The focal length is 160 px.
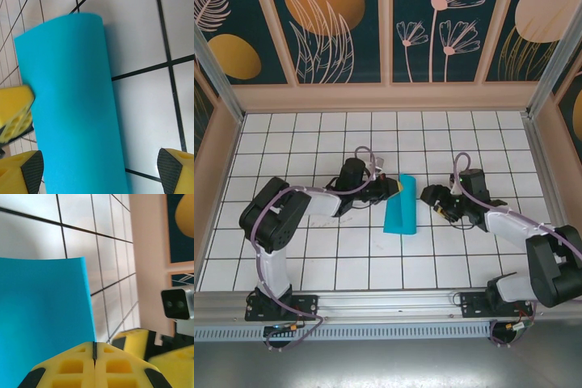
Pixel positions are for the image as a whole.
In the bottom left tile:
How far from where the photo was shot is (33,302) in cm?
14.0

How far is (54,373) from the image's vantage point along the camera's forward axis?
0.060m

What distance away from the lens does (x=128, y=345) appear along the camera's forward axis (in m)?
0.211

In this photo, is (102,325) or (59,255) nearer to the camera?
(59,255)

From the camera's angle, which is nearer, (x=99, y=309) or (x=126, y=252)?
(x=99, y=309)

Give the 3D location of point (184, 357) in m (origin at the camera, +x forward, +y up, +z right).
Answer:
(0.135, -0.056, 0.073)

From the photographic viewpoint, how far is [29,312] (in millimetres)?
138

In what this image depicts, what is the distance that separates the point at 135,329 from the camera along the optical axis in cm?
23.9

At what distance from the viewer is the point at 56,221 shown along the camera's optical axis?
185 millimetres

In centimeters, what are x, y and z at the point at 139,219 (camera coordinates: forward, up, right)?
(58.1, 25.8, 15.3)

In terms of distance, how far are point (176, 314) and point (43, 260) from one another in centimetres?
17.8

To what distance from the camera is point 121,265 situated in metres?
0.411

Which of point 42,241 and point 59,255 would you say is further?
point 59,255

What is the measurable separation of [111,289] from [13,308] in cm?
23.4

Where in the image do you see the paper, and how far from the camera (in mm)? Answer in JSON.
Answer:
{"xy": [24, 315], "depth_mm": 135}

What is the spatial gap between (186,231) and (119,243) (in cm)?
29.1

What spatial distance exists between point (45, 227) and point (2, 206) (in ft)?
0.156

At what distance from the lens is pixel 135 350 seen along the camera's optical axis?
0.710 feet
